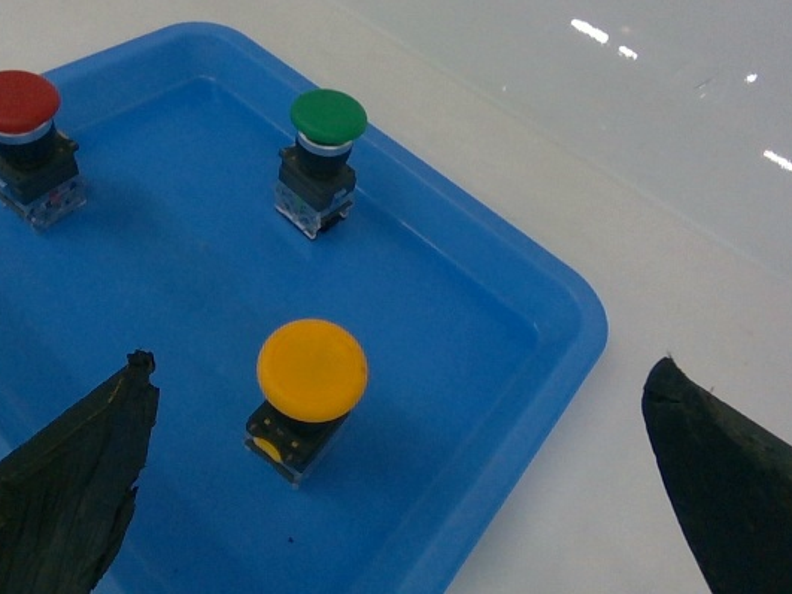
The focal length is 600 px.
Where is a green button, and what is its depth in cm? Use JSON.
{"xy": [327, 115], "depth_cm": 29.2}
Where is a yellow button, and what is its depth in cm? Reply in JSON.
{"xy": [310, 369], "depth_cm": 20.5}
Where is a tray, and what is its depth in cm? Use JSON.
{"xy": [2, 318], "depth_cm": 27.5}
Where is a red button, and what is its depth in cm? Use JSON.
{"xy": [9, 102], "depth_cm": 26.0}
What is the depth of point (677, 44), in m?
0.402
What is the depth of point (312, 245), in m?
0.335
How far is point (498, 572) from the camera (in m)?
0.245
